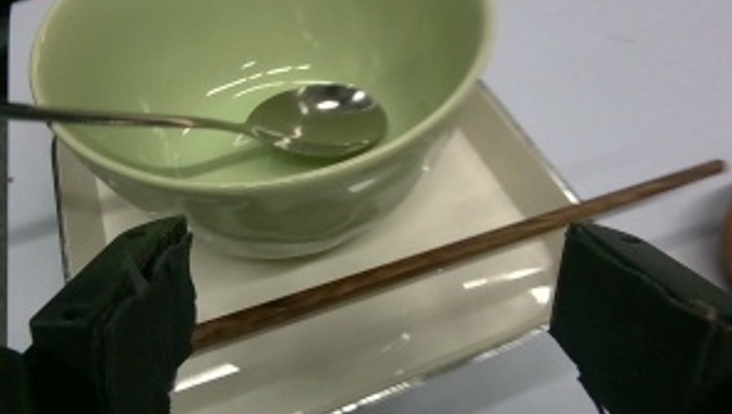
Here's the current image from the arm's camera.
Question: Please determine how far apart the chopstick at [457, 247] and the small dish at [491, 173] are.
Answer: Around 4.4 cm.

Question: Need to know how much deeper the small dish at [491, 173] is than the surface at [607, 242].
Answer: Around 10.3 cm.

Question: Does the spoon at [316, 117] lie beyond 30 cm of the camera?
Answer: No.

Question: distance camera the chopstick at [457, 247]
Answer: Around 15.9 cm.

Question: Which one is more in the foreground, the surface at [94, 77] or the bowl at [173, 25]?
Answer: The surface at [94, 77].

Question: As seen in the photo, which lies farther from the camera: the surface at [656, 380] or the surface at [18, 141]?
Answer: The surface at [18, 141].

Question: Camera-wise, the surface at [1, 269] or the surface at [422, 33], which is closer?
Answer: The surface at [422, 33].

